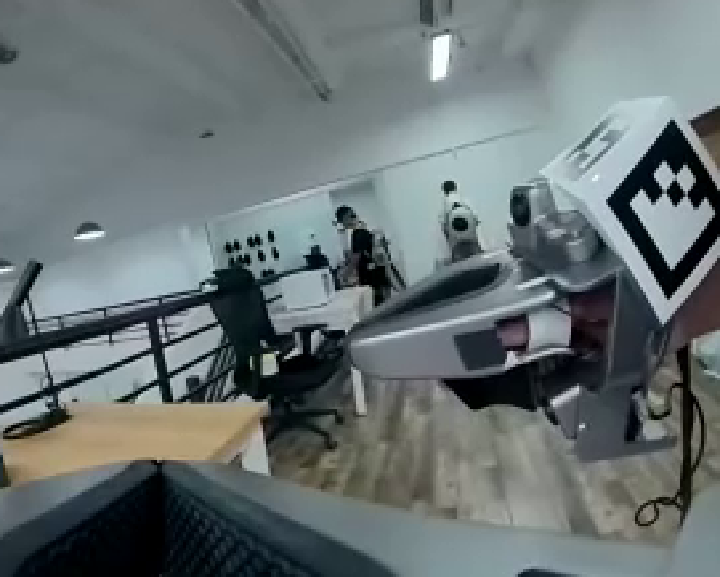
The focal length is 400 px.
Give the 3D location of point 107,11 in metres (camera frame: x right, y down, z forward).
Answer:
(-1.949, -2.481, 2.544)

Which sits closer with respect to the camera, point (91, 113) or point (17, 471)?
point (17, 471)

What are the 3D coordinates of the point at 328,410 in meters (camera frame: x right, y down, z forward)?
(-0.183, 0.828, 2.770)

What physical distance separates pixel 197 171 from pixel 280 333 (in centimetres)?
381.7

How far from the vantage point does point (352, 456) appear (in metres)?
2.340

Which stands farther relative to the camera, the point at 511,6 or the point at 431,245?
the point at 431,245

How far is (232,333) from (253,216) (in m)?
3.503

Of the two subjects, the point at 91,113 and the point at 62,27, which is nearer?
the point at 62,27

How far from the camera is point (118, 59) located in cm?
324.4

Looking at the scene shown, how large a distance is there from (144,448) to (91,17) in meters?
3.693

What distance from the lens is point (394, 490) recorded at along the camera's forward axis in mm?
1973

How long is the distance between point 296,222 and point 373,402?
3.315 m

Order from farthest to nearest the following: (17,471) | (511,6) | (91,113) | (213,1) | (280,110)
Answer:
1. (280,110)
2. (511,6)
3. (91,113)
4. (213,1)
5. (17,471)

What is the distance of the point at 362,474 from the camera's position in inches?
83.95

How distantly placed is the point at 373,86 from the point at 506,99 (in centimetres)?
193.2

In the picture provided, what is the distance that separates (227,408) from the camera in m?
1.028

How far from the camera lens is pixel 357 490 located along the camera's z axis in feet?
6.497

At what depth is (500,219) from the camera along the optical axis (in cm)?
602.3

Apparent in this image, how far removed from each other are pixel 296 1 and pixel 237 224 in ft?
10.386

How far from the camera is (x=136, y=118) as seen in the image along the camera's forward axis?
177.28 inches

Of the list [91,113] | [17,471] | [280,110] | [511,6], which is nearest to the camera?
[17,471]

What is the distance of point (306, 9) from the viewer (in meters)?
3.699

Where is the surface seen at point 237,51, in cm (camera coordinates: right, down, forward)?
(-120.8, -276.8, 411.6)
